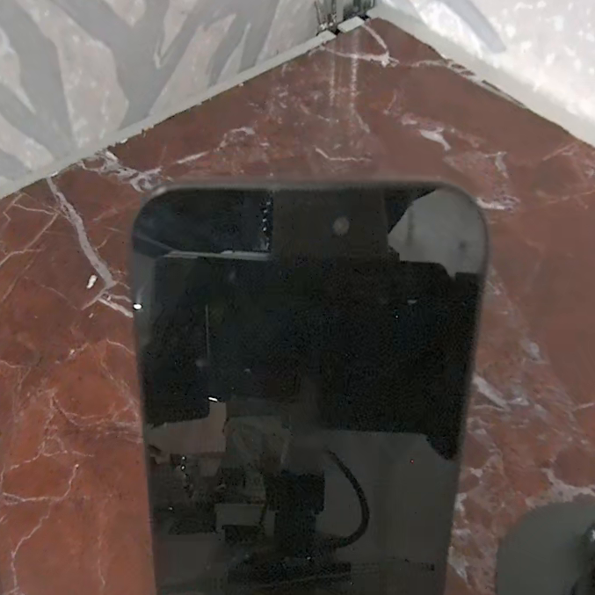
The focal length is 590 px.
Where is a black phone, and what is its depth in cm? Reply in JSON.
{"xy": [304, 293], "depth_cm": 11.9}
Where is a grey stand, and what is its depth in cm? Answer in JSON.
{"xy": [550, 550], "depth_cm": 23.3}
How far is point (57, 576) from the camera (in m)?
0.25
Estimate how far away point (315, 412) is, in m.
0.13
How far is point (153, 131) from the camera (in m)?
0.40
